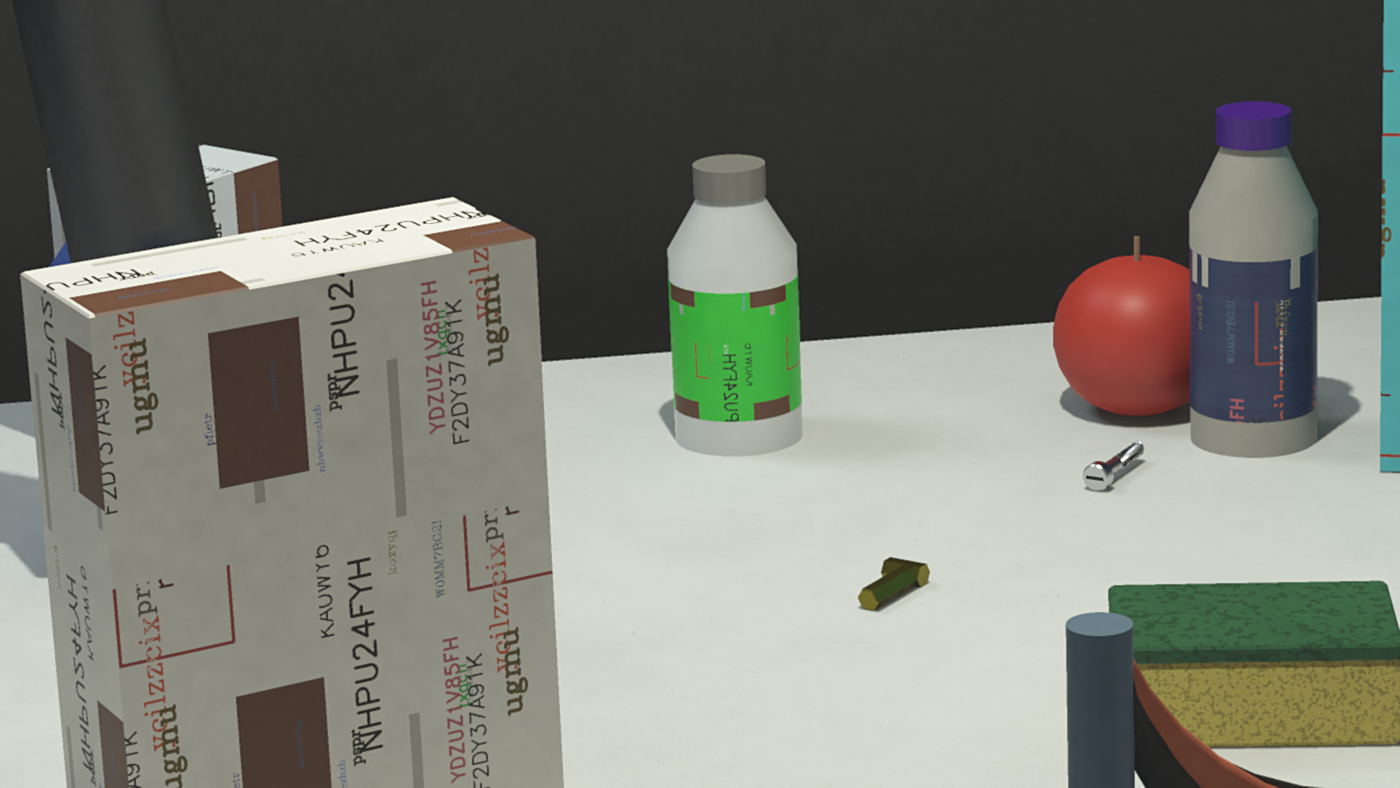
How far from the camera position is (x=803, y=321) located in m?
2.04

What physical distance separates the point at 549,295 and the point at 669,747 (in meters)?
0.57

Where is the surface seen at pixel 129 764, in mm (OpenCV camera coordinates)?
(-176, 114, 1325)

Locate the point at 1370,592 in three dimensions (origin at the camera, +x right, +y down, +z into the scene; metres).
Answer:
(0.233, 0.069, 1.487)

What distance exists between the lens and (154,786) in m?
1.33

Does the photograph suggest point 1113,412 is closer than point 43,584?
No

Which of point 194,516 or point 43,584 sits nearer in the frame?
point 194,516

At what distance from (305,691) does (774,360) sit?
1.508 feet

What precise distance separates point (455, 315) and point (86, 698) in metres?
0.17

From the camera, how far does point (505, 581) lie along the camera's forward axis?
4.508ft

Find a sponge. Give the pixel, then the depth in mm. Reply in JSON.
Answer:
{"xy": [1270, 659], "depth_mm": 1443}

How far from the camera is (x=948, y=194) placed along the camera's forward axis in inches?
80.05

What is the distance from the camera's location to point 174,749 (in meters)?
1.33

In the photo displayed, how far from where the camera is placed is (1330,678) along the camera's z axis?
144.4cm

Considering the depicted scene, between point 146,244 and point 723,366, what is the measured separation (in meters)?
0.26

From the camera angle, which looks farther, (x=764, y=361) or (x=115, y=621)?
(x=764, y=361)

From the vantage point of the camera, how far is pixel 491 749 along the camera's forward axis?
1.39 metres

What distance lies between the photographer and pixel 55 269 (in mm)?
1332
